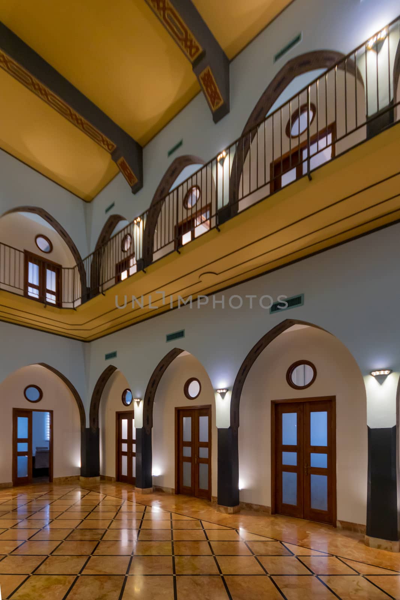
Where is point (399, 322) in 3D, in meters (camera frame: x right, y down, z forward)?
(2.75, 0.31, 5.43)

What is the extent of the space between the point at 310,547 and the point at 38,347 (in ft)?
28.0

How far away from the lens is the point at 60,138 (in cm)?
1022

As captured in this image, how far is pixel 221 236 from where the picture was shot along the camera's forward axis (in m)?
6.30

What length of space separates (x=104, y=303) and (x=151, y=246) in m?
1.78

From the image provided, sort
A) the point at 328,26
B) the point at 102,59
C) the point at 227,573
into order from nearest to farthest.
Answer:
the point at 227,573, the point at 328,26, the point at 102,59

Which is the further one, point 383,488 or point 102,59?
point 102,59

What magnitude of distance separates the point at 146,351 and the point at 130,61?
6614 mm

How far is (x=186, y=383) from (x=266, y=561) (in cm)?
508

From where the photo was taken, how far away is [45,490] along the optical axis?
10172 mm

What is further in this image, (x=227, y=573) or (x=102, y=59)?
(x=102, y=59)

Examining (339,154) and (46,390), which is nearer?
(339,154)

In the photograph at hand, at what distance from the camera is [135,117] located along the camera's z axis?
9.62 meters

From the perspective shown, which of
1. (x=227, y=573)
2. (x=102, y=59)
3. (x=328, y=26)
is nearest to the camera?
(x=227, y=573)

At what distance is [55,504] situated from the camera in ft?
27.7

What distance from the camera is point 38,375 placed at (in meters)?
11.8

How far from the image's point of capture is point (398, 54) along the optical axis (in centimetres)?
489

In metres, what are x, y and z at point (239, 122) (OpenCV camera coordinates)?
(0.75, -3.36, 7.45)

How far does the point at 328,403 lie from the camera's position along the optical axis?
6930 mm

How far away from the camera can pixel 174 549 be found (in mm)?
5504

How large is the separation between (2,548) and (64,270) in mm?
8179

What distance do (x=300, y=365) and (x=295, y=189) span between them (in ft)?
11.8

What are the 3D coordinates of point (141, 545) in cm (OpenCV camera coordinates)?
(-84, 352, 564)
